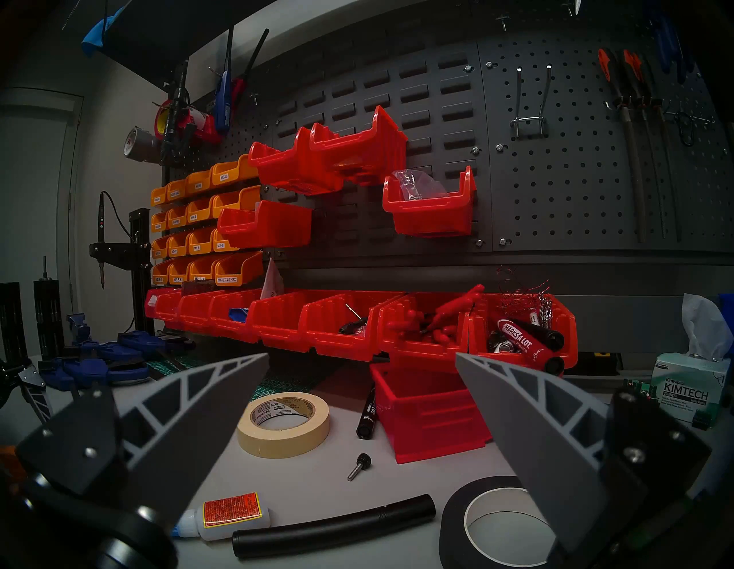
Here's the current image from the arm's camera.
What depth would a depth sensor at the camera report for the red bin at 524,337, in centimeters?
26.2 cm
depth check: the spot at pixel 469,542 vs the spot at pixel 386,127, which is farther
The spot at pixel 386,127
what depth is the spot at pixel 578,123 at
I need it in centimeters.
36.3 cm
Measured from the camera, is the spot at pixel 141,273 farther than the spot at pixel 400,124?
Yes
